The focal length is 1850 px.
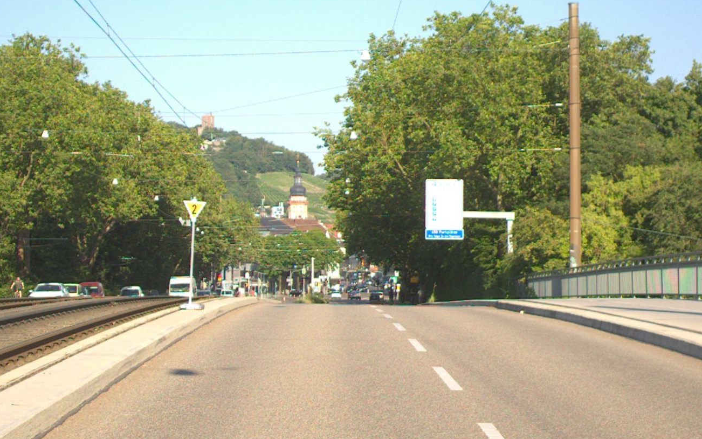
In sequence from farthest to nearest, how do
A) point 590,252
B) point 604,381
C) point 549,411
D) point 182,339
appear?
point 590,252 > point 182,339 > point 604,381 > point 549,411

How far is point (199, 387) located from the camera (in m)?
17.0

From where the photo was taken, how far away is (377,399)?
16049mm

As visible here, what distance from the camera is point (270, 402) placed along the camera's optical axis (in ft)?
51.3

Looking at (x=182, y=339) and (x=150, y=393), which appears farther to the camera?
(x=182, y=339)

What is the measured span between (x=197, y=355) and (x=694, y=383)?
588 centimetres

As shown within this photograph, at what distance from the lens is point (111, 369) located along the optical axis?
663 inches

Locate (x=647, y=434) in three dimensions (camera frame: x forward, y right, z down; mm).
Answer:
(13579, 2181, 1568)

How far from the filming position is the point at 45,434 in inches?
499

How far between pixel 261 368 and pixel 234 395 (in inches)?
124

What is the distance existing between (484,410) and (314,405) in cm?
143

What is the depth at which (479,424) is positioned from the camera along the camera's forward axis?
46.6ft

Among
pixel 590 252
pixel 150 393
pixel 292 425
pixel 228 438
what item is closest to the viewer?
pixel 228 438

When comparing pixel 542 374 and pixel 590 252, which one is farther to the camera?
pixel 590 252

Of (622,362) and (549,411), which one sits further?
(622,362)

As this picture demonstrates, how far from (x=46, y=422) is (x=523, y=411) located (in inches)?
167

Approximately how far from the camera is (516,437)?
13224 millimetres

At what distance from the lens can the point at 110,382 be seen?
1622cm

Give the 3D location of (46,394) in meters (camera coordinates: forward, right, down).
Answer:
(14.32, -2.36, 1.35)

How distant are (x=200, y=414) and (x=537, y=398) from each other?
10.8ft

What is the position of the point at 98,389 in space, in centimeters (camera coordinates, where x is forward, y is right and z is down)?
(1540, -211, 140)

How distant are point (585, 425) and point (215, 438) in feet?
9.77

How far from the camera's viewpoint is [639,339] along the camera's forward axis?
85.5 ft
